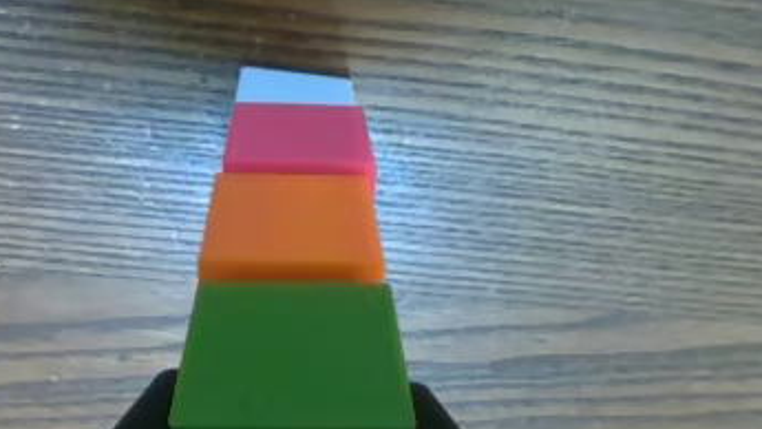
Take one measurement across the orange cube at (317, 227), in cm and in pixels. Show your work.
Actual span ≈ 2.4 cm
Edges: (209, 226), (377, 229)
Span in pixels = sqrt((377 - 209)^2 + (229 - 226)^2) = 168 px
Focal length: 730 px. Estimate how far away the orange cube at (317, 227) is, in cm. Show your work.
Distance = focal length * actual span / span in pixels = 730 * 2.4 / 168 = 10.4 cm
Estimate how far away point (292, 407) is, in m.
0.076
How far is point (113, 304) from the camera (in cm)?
20.1
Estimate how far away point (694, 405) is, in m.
0.217
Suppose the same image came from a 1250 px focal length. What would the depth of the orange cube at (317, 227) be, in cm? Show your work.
Distance = focal length * actual span / span in pixels = 1250 * 2.4 / 168 = 17.9 cm
